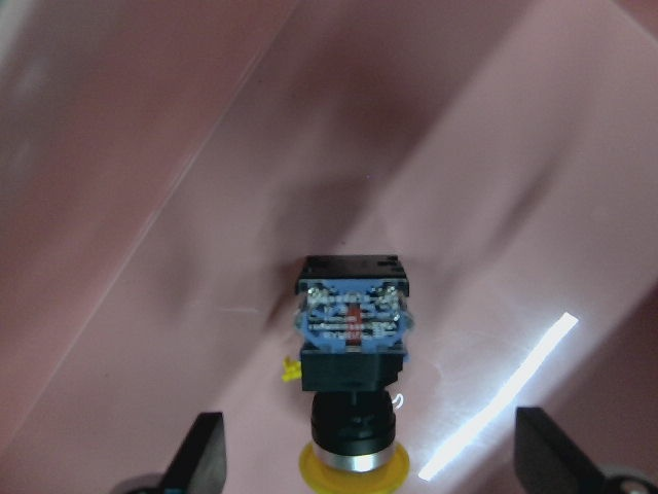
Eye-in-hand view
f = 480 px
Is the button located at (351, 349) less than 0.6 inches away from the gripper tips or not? no
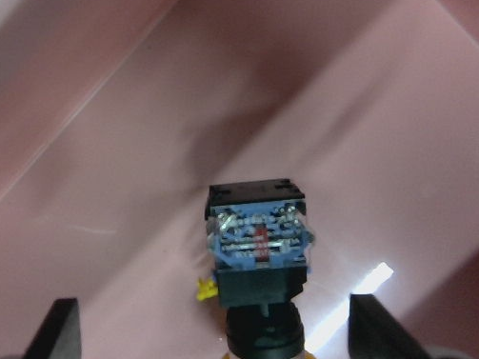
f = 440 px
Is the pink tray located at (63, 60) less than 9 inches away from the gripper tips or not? yes
